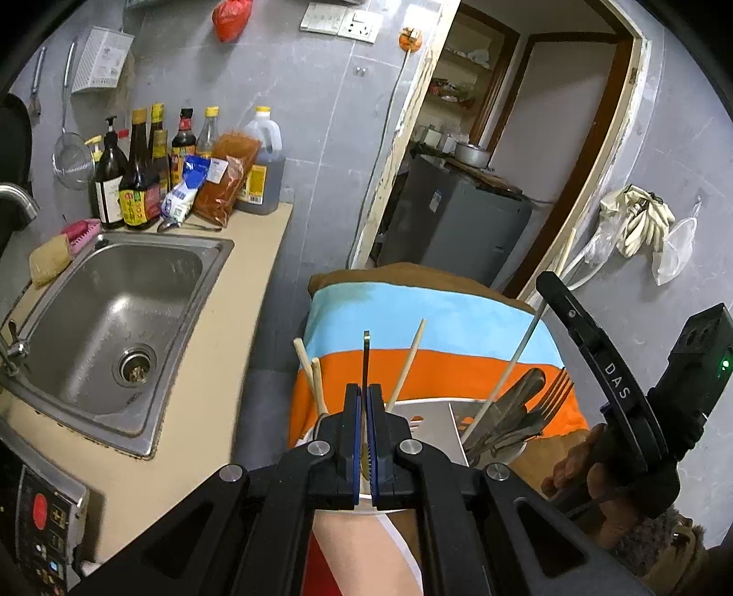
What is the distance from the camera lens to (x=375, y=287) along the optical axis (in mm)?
491

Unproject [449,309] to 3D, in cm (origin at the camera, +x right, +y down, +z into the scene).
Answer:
(15.8, -1.7, 49.9)

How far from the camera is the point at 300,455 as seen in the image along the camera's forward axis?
7.6cm

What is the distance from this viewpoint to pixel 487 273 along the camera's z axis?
1.401 m

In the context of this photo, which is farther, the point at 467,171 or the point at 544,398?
the point at 467,171

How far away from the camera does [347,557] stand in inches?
7.87

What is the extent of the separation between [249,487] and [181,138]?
72.9 centimetres

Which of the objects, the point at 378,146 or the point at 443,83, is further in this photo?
the point at 443,83

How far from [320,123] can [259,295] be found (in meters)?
0.445

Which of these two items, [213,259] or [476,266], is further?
[476,266]

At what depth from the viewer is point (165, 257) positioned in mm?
453

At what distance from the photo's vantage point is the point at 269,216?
23.76 inches

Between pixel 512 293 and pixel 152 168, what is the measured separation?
1.311m

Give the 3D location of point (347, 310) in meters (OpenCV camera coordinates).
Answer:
(-0.022, -0.014, 0.435)

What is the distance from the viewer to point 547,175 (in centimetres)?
106.1

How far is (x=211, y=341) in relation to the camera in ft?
1.086

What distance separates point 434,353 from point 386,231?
4.847 feet

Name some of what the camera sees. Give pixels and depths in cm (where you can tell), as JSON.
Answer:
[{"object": "sink", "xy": [114, 320]}, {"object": "holder", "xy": [430, 412], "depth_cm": 22.8}, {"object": "striped cloth", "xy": [411, 320]}]
